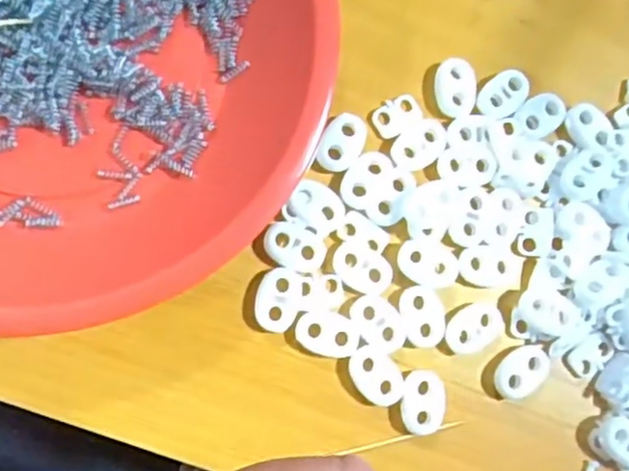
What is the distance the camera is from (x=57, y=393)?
220mm

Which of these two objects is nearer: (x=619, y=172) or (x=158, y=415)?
(x=158, y=415)

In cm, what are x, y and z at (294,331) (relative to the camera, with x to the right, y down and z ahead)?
(-0.7, 3.4, 23.4)

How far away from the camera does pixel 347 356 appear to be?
23.4cm

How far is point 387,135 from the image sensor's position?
24.9 centimetres

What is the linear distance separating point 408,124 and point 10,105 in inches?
5.55

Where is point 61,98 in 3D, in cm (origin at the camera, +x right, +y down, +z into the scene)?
(-8.7, -4.7, 22.6)

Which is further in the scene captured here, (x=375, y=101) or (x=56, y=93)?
(x=375, y=101)

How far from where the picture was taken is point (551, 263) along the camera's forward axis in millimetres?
248

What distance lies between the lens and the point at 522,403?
24.5 centimetres

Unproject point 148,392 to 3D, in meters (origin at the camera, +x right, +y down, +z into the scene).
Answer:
(-0.057, 0.053, 0.226)

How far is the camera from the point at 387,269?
24.0 centimetres

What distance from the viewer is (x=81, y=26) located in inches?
8.98

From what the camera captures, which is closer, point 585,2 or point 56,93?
point 56,93

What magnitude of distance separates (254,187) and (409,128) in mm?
71

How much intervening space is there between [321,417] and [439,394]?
0.043 metres

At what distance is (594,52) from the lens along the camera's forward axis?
10.70 inches

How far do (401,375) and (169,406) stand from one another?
8.2 centimetres

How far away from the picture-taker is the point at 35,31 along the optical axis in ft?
0.732

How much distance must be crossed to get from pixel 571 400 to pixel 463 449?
4.7 centimetres

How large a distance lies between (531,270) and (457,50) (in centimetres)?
9.0
